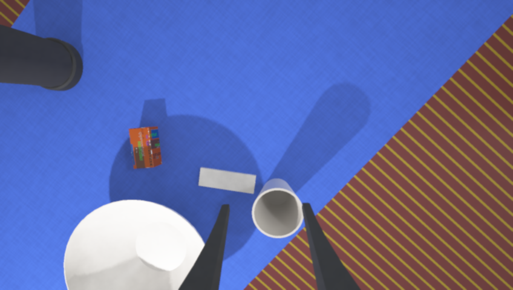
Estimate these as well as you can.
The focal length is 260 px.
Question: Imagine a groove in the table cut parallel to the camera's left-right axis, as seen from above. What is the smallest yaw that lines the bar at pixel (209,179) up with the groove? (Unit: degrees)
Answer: about 8°

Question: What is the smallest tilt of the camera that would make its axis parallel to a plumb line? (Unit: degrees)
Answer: about 7°

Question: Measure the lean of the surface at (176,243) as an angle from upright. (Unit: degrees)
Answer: about 90°

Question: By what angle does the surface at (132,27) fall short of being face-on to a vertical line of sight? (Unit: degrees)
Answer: about 0°

